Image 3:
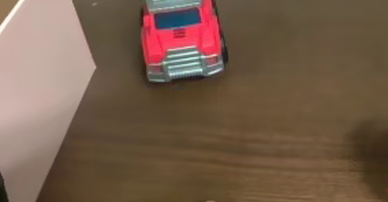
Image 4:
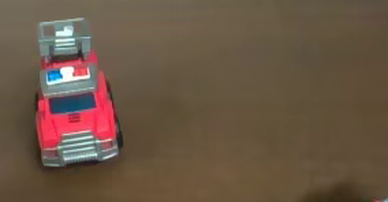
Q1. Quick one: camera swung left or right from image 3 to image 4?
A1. Right

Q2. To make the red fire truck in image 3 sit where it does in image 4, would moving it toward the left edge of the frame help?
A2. Yes

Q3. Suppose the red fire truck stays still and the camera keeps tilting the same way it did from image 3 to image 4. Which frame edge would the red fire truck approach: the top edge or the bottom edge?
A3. The bottom edge

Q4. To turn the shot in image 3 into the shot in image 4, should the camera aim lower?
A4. No

